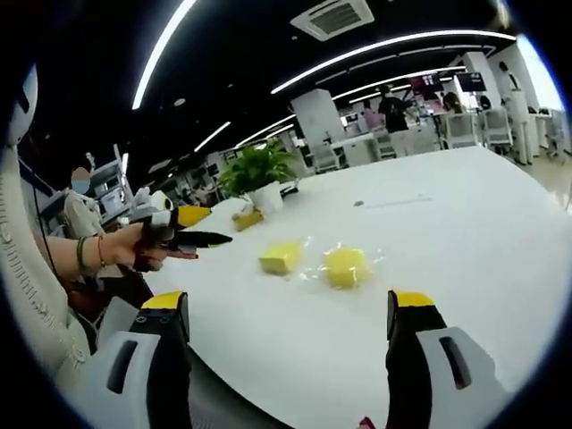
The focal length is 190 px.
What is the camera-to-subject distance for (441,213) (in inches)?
13.71

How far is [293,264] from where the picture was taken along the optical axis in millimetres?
419

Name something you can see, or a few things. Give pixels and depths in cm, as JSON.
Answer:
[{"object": "square block", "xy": [281, 257], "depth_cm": 40.9}, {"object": "plant", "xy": [257, 170], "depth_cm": 79.5}, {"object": "round block", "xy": [344, 265], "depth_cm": 30.2}]

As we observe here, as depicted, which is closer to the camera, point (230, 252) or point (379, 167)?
point (230, 252)

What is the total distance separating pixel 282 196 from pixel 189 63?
2.685 metres

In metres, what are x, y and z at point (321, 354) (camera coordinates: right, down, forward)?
(0.046, 0.193, 0.198)

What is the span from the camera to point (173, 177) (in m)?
4.913

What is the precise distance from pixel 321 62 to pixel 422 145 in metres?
2.694

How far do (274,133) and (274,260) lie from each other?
5.500m

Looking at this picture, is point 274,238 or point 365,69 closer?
point 274,238

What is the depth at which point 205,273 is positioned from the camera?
0.556 meters

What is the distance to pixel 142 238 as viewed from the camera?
0.809 feet

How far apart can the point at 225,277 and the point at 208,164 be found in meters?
5.449

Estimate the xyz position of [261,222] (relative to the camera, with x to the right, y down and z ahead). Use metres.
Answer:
(-0.113, 0.050, 0.814)

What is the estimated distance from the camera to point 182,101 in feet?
9.115

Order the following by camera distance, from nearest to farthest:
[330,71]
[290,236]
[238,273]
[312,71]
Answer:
[238,273] → [290,236] → [312,71] → [330,71]

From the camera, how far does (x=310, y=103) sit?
16.584ft

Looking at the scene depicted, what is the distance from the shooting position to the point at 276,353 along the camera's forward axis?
0.727ft
